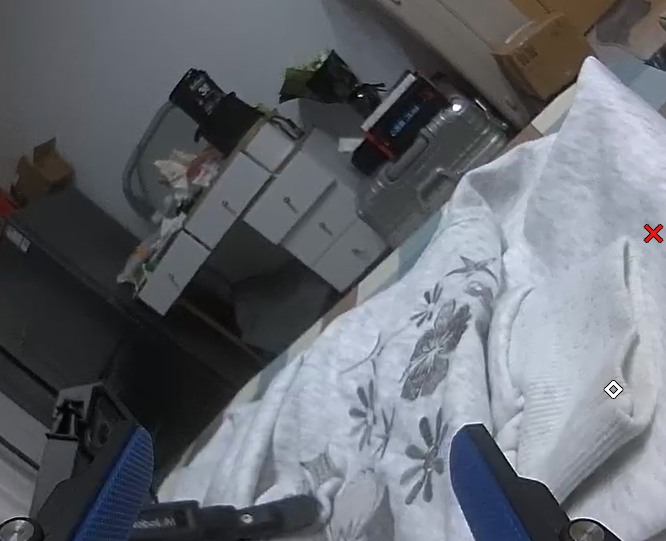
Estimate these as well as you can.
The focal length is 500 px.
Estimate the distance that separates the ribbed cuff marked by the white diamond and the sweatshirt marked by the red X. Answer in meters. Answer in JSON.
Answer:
{"estimate_m": 0.08}
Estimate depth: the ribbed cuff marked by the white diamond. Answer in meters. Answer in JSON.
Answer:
{"estimate_m": 0.15}
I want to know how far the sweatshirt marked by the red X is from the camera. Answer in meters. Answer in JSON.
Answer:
{"estimate_m": 0.19}
